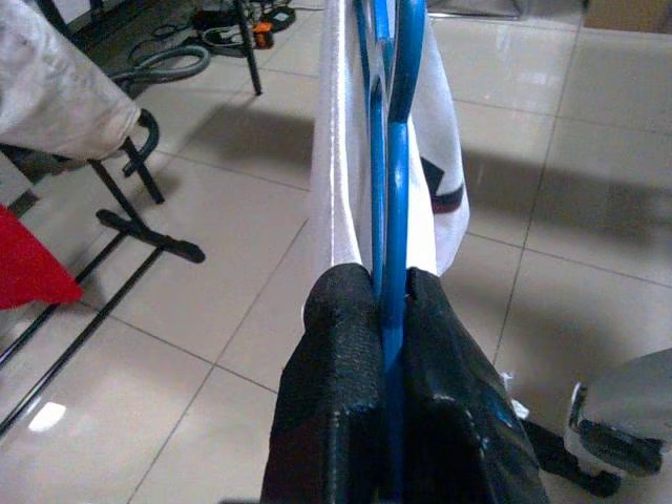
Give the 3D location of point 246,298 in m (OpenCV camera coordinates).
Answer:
(-0.214, 0.112, 0.982)

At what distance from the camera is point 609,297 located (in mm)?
935

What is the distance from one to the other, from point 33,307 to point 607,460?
1179 millimetres

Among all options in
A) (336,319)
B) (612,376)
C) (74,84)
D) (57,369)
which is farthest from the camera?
(57,369)

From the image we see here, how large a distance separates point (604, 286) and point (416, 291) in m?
1.057

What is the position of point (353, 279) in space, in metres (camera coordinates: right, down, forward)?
(0.003, 0.006, 0.080)

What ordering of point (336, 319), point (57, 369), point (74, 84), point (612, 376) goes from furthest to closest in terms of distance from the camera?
point (57, 369)
point (74, 84)
point (612, 376)
point (336, 319)

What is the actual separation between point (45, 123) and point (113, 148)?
0.427 feet

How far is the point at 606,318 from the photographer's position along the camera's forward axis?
90.9 centimetres

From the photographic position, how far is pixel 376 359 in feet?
0.208

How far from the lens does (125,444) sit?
2.713ft

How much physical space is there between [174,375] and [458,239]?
2.462ft

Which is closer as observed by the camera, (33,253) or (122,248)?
(33,253)

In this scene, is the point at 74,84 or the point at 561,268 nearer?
the point at 74,84

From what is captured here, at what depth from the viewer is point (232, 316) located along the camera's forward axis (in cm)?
96.1

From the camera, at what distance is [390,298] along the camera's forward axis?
7.3 cm

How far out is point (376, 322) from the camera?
7.1 centimetres

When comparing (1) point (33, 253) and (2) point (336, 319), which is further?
(1) point (33, 253)

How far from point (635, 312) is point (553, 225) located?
268 mm

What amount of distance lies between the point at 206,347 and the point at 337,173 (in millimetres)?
881

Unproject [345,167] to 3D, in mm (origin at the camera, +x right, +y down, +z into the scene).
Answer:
(2, -25, 127)

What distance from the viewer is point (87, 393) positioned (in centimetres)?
88.6

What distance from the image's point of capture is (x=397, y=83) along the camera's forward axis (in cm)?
7.1
